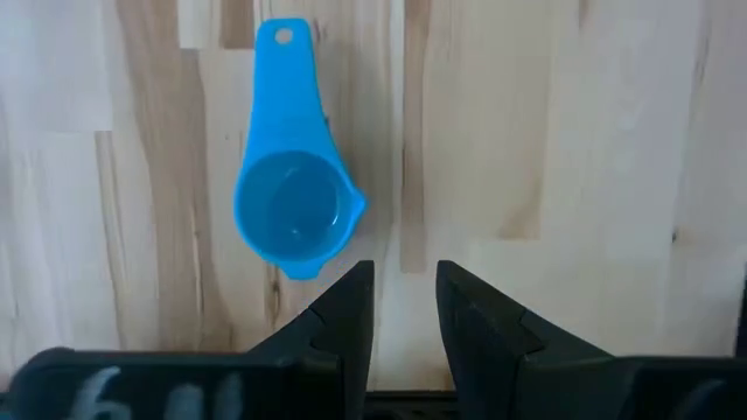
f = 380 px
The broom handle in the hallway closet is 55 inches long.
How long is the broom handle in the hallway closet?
55 inches

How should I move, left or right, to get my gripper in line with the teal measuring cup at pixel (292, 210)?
Left

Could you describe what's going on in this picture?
A blue scoop with a handle and small pouring spouts lies on a light wooden surface made of joined strips. The dark fingers of a gripper reach in from the bottom edge, with nothing between them.

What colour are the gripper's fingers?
Black

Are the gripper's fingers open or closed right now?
Open

